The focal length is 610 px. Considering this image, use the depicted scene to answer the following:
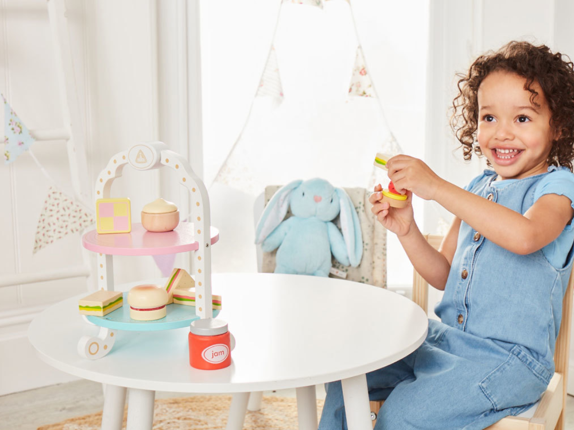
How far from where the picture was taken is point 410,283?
7.54 ft

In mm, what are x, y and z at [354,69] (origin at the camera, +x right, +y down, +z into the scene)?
(235, -505, 2128)

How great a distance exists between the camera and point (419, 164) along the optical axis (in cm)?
108

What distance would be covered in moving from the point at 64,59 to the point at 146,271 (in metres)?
0.75

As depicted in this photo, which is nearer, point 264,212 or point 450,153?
point 264,212

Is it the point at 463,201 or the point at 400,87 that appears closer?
the point at 463,201

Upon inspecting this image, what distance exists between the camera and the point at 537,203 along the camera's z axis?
1.09m

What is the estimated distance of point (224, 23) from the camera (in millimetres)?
2079

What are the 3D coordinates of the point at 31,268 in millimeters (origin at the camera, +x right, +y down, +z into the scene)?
(-819, 170, 1965)

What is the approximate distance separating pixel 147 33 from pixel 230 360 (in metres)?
1.45

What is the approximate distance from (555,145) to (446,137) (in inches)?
37.3

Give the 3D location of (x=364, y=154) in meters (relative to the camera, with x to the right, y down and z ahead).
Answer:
(0.28, -0.22, 2.22)

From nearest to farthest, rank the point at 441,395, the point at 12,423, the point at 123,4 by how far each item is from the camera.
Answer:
the point at 441,395 < the point at 12,423 < the point at 123,4

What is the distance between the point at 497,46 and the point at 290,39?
0.70 m

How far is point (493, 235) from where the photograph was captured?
1.05m

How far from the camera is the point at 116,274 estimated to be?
6.93 ft

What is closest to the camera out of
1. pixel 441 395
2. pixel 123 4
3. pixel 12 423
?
pixel 441 395

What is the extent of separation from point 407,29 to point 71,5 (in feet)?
3.68

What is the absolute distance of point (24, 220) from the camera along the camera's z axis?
1.94 meters

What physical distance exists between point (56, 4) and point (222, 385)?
1.44 metres

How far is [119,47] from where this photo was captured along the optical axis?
202 centimetres

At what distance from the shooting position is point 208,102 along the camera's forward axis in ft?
6.98
